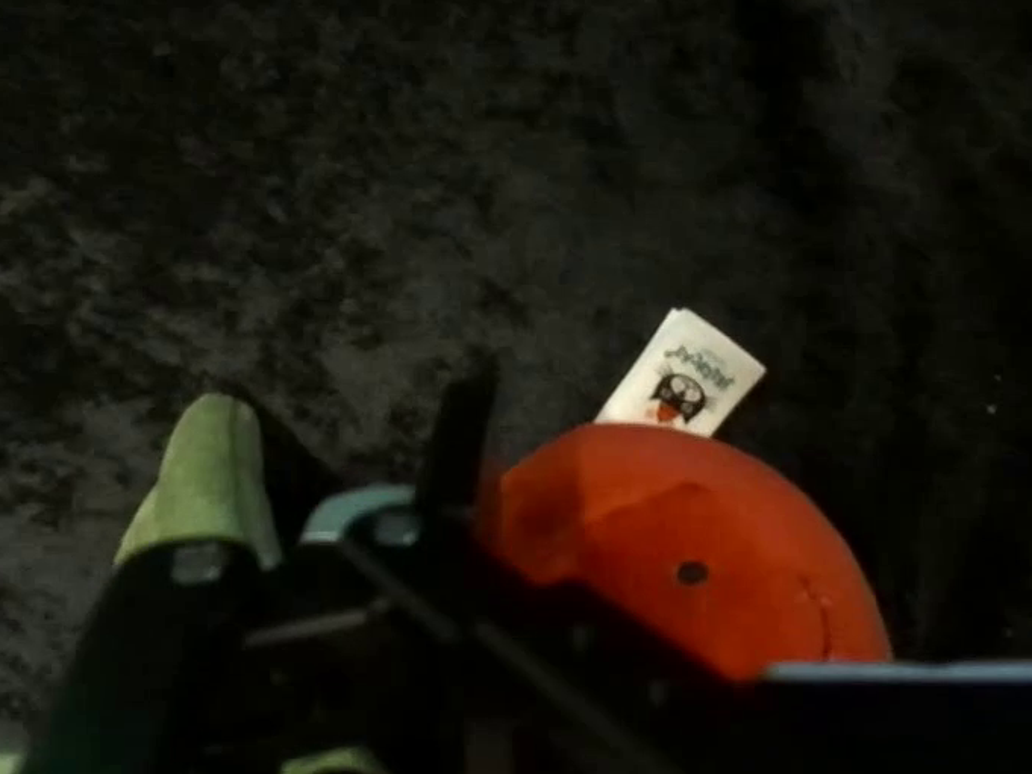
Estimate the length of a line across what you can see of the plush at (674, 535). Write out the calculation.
Physical size ~ 5.6 cm
Endpoints: (522, 460), (888, 642)
Apparent size = sqrt((888 - 522)**2 + (642 - 460)**2) = 409 px
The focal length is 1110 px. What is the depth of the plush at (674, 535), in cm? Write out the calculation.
Distance from the camera = focal length * physical size / apparent size = 1110 * 5.6 / 409 = 15.2 cm
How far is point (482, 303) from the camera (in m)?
0.21
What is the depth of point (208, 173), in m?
0.23
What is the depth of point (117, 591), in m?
0.10
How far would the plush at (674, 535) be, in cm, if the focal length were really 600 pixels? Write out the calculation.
Distance from the camera = focal length * physical size / apparent size = 600 * 5.6 / 409 = 8.2 cm
